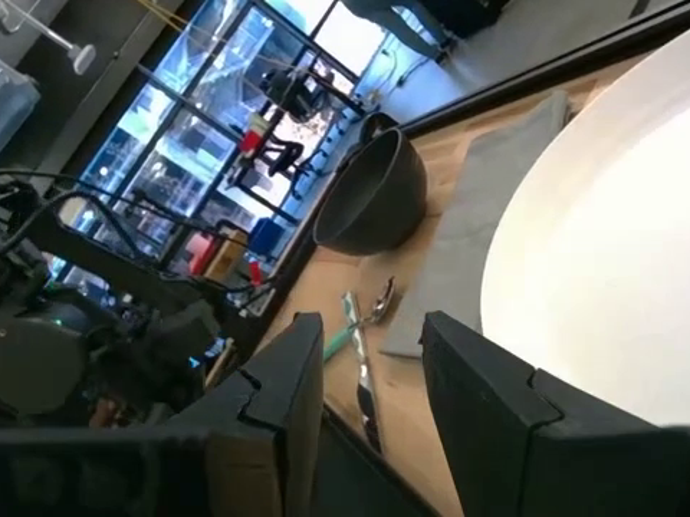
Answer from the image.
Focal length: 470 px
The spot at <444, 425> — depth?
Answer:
The depth is 9.2 cm.
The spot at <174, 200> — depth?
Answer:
The depth is 392.4 cm.
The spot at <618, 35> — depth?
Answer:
The depth is 35.5 cm.
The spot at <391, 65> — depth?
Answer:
The depth is 434.5 cm.
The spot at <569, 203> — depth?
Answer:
The depth is 32.0 cm.
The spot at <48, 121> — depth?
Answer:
The depth is 365.5 cm.
